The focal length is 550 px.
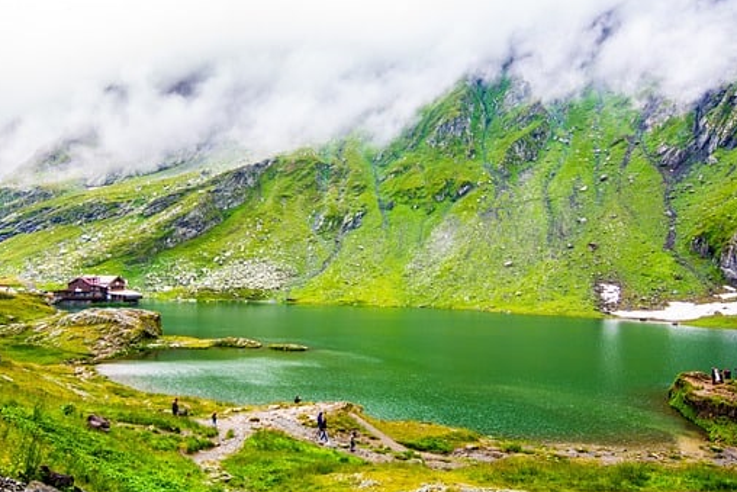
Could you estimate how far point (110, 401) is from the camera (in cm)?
5827

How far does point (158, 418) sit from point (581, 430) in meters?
49.0

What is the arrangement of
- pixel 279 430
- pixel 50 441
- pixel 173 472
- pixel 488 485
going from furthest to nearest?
1. pixel 279 430
2. pixel 488 485
3. pixel 173 472
4. pixel 50 441

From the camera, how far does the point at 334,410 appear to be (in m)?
62.6

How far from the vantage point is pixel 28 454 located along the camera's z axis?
52.4 feet

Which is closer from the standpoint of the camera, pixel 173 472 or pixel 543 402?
pixel 173 472

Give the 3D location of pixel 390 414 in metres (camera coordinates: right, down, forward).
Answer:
(2.84, 22.02, 72.07)

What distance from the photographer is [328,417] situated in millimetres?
59425

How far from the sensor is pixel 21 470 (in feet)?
46.4

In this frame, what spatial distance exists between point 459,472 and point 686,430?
44452 mm

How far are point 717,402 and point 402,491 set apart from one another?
63994mm

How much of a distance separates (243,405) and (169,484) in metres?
47.7

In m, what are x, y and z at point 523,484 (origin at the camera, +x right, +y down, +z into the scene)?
(10.43, 16.22, 38.06)

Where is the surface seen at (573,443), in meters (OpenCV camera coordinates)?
(22.50, 21.83, 62.07)

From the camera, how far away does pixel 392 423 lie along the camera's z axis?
65250 mm

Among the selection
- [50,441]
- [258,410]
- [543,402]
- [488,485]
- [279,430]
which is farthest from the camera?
[543,402]

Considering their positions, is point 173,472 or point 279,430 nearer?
point 173,472

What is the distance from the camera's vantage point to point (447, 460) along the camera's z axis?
4926 centimetres

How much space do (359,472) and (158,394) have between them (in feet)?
167

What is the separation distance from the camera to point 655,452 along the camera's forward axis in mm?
59833

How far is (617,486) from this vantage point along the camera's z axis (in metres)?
39.3

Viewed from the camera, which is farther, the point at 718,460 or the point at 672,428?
the point at 672,428

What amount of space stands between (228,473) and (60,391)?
31.3m
